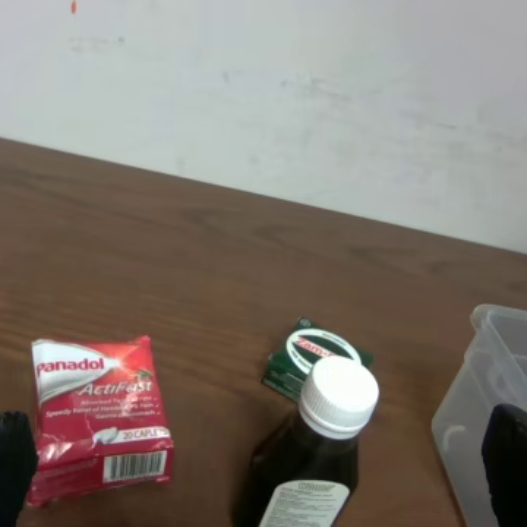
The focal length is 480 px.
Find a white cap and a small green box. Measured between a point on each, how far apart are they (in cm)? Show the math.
White cap: at (340, 387), depth ≈ 19.5 cm
Small green box: at (311, 343), depth ≈ 34.8 cm
Offset in the image plane ≈ 1.1 cm
Depth offset = 34.8 - 19.5 = 15.3 cm
Total distance = √(offset in the image plane² + depth offset²) = √(1.1² + 15.3²) = 15.3 cm
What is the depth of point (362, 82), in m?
0.542
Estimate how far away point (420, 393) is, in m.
0.372
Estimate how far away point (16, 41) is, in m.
0.527
